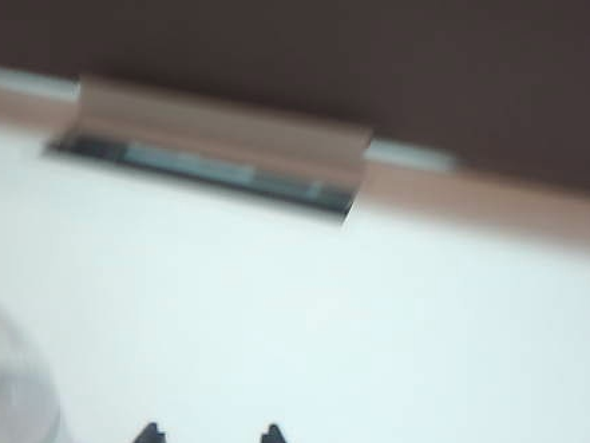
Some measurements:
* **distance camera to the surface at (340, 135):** 67 centimeters.
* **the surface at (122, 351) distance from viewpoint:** 46 centimeters.
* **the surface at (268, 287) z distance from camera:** 53 centimeters.
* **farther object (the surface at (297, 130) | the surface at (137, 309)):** The surface at (297, 130).
